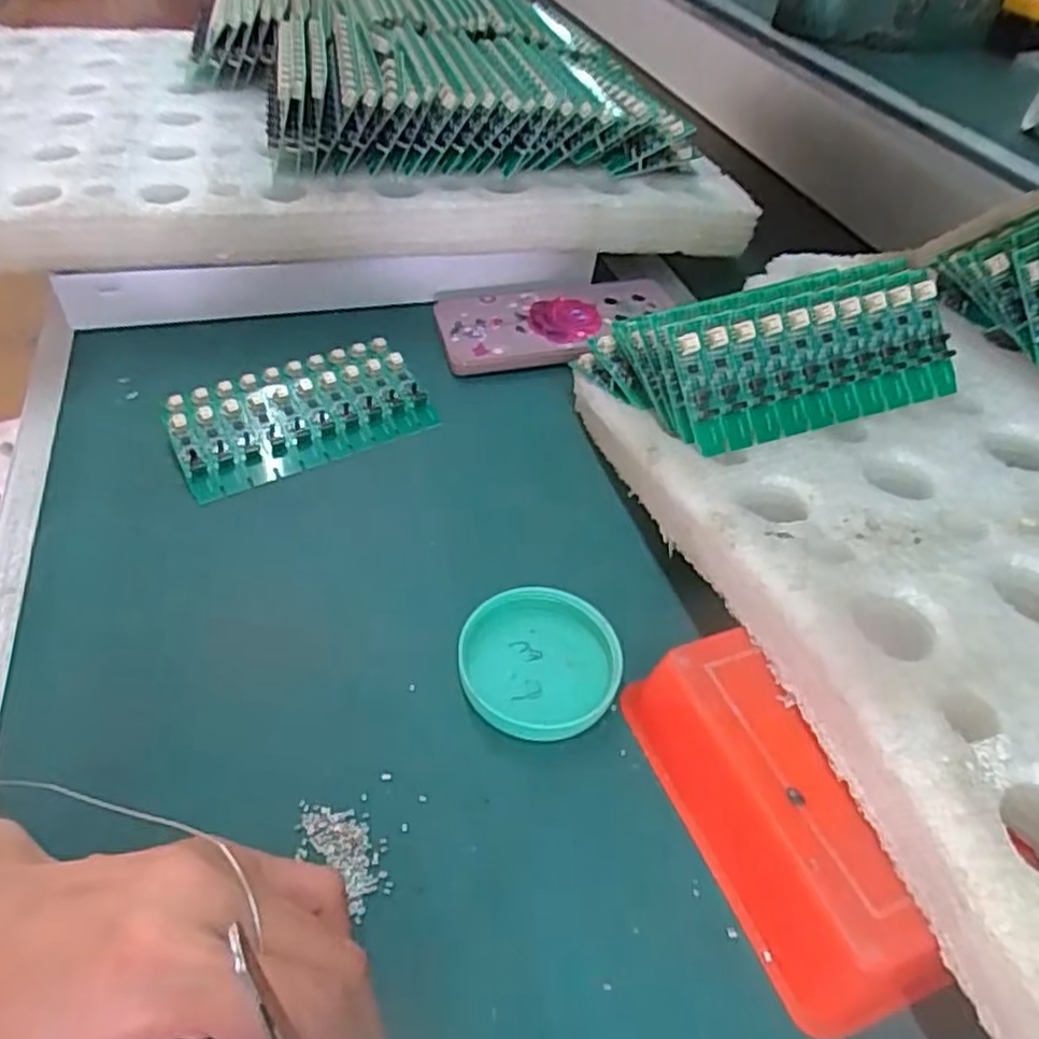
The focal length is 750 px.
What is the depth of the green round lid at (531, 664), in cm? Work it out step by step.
Opposite edges: (457, 664), (624, 664)
Actual size ≈ 7.0 cm
Size in the image = 624 - 457 = 167 px
Depth = focal length × actual size / size in the image = 750 × 7.0 / 167 = 31.4 cm
